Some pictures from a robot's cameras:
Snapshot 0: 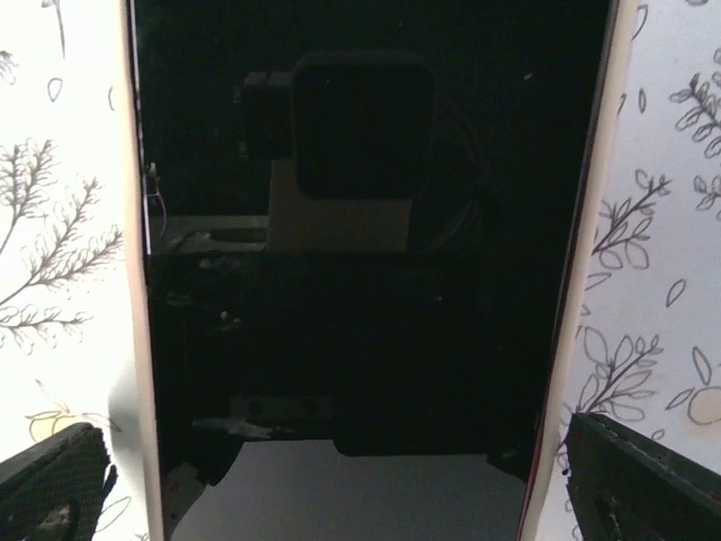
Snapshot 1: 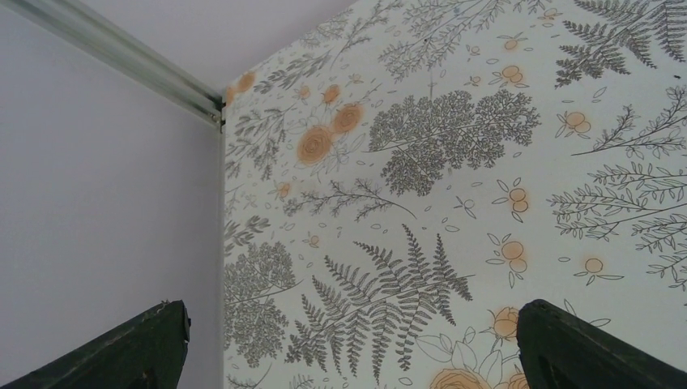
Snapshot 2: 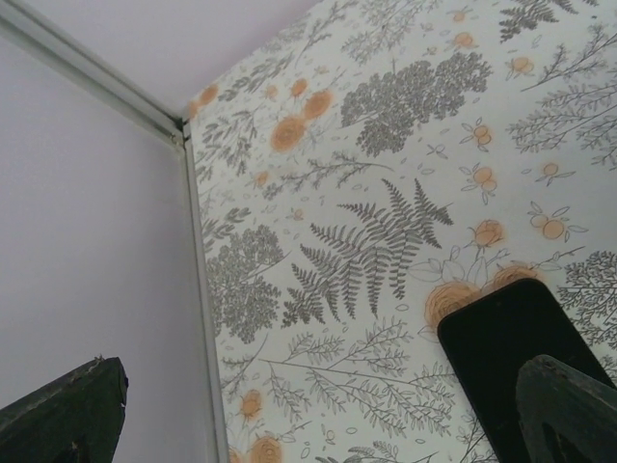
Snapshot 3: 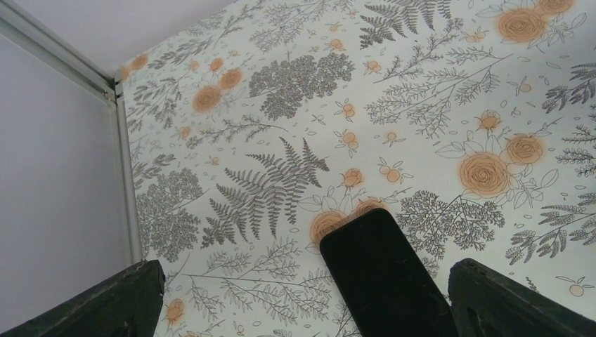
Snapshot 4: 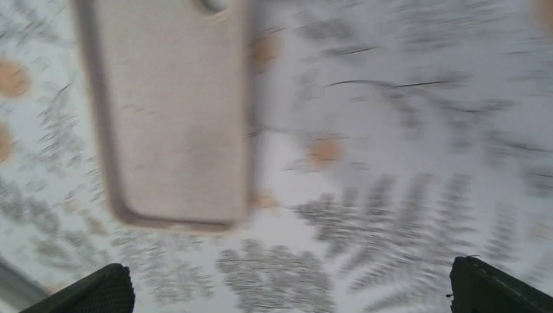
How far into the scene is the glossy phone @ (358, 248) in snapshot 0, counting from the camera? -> 8.9 cm
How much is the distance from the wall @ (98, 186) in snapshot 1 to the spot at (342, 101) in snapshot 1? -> 24.4 cm
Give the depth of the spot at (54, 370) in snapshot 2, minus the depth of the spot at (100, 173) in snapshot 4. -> 11.8 cm
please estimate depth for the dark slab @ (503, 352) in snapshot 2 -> 24.1 cm
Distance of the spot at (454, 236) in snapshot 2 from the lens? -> 29.1 cm
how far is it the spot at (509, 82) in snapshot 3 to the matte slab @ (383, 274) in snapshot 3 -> 22.2 cm
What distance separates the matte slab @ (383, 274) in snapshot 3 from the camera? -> 25.3 cm
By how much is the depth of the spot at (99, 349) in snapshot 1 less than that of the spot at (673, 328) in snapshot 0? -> 3.3 cm
